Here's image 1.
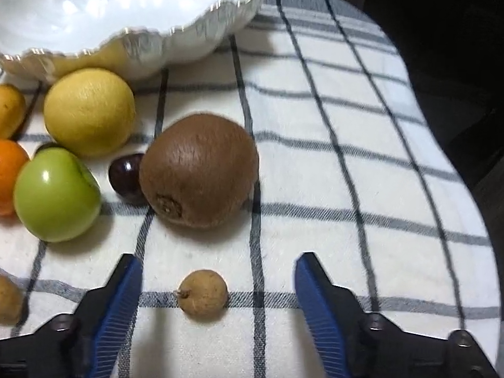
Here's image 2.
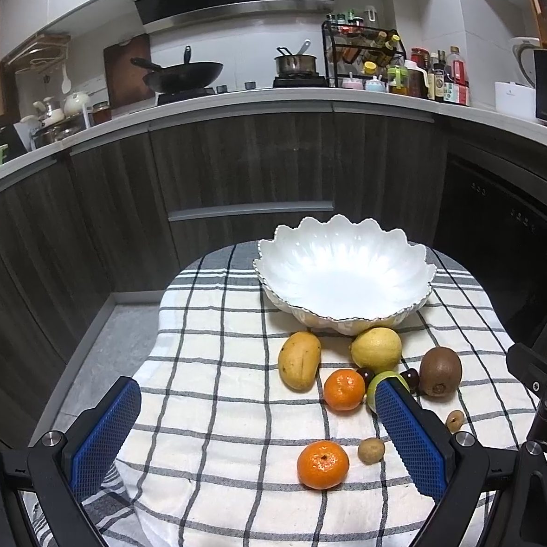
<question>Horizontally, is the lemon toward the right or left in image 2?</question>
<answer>right</answer>
